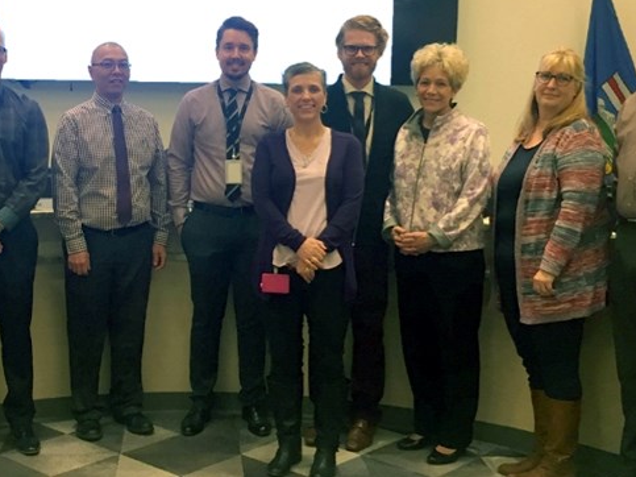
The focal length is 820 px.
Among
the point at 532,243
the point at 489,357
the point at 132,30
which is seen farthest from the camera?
the point at 132,30

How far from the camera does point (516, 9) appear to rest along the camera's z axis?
4802mm

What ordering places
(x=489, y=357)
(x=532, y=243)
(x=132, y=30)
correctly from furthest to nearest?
(x=132, y=30), (x=489, y=357), (x=532, y=243)

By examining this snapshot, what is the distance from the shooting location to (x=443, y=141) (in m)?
3.13

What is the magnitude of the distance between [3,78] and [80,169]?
63.3 inches

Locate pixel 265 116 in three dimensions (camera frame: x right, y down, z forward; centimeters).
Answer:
(-22, -52, 350)

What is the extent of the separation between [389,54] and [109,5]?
5.39ft

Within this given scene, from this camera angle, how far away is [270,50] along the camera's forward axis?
15.8ft

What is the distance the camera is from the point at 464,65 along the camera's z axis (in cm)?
314

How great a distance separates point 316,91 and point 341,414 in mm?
1189

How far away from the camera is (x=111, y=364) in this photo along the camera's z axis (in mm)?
3659

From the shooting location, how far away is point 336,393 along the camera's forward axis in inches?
120

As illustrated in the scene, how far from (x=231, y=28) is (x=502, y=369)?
72.1 inches

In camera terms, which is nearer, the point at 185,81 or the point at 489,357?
the point at 489,357

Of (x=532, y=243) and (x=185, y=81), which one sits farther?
(x=185, y=81)

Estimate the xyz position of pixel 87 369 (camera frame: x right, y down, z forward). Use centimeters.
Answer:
(-99, 57, 350)

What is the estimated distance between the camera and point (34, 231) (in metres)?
3.35

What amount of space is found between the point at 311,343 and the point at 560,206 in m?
1.00

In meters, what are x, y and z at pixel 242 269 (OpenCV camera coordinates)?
(-0.32, 0.13, 3.50)

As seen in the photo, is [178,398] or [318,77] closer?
[318,77]

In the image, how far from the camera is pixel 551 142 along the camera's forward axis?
113 inches

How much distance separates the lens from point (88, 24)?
469 cm

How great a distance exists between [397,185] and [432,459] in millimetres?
1097
